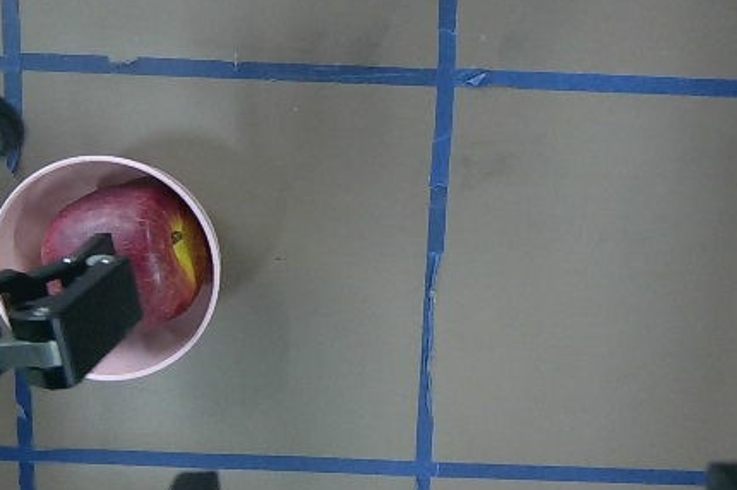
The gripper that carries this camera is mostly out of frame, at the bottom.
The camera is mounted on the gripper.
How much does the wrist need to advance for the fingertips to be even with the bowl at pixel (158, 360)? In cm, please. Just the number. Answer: 25
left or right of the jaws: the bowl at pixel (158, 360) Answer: left
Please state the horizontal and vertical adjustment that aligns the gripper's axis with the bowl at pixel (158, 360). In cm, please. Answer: 14 to the left and 5 down
